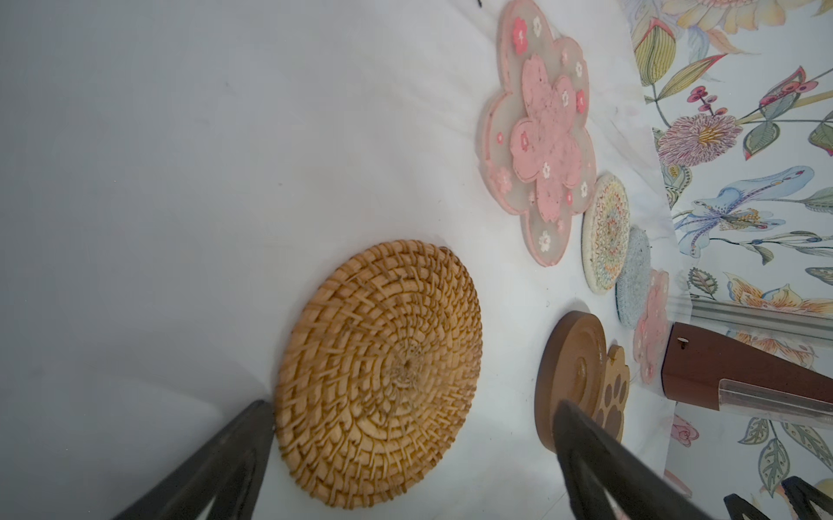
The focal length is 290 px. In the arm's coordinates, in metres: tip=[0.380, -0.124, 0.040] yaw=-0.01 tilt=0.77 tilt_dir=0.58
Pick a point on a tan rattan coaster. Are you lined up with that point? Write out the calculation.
Tan rattan coaster: pixel (380, 369)
Spot straight below the gripper: (365, 386)
Gap right in the image ≈ 0.008 m
Gap up in the image ≈ 0.004 m
Image right, in the arm's axes = (cos(yaw), sin(yaw)) = (cos(-0.01), sin(-0.01)) = (1.000, -0.010)
Image up, in the arm's axes = (-sin(yaw), cos(yaw)) = (0.010, 1.000)
Move = gap right × image right + gap up × image up = 0.008 × (1.000, -0.010) + 0.004 × (0.010, 1.000) = (0.008, 0.004) m
Goal = tip + move = (0.380, -0.124) + (0.008, 0.004) = (0.388, -0.120) m
Length of the move = √(0.008² + 0.004²) = 0.009 m
Lined up (within 0.02 m)? 0.009 < 0.02, so yes
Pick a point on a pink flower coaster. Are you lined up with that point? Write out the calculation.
Pink flower coaster: pixel (536, 147)
Spot straight below the gripper: (365, 386)
Gap right in the image ≈ 0.130 m
Gap up in the image ≈ 0.108 m
Image right, in the arm's axes = (cos(yaw), sin(yaw)) = (cos(-0.01), sin(-0.01)) = (1.000, -0.010)
Image up, in the arm's axes = (-sin(yaw), cos(yaw)) = (0.010, 1.000)
Move = gap right × image right + gap up × image up = 0.130 × (1.000, -0.010) + 0.108 × (0.010, 1.000) = (0.131, 0.107) m
Goal = tip + move = (0.380, -0.124) + (0.131, 0.107) = (0.511, -0.017) m
Length of the move = √(0.131² + 0.107²) = 0.169 m
Lined up (within 0.02 m)? 0.169 ≥ 0.02, so no
